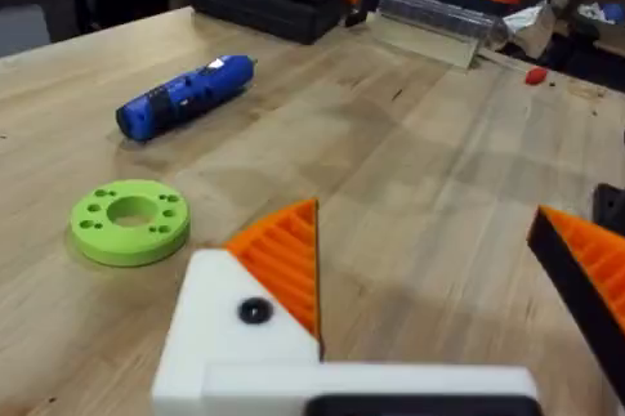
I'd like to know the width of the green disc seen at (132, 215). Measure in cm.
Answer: 8.5 cm.
